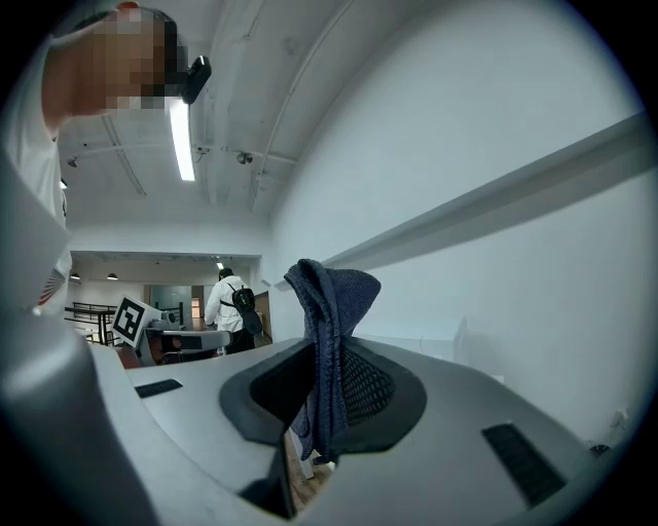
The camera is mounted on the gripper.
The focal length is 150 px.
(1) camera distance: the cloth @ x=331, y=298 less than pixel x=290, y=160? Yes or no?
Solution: yes
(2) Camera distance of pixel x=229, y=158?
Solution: Its depth is about 6.6 feet.
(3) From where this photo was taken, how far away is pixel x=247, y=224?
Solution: About 10.7 feet.
